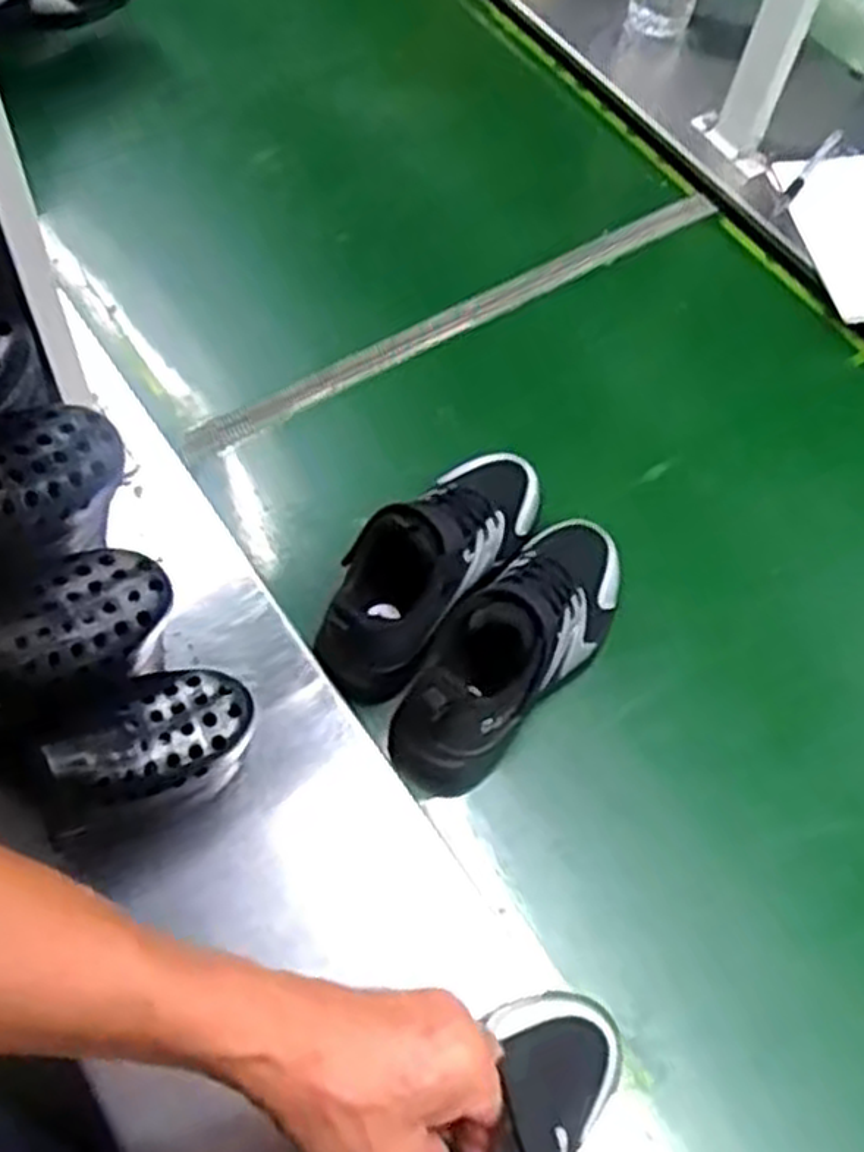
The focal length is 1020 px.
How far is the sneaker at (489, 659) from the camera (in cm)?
67.4
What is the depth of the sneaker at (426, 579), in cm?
70.3
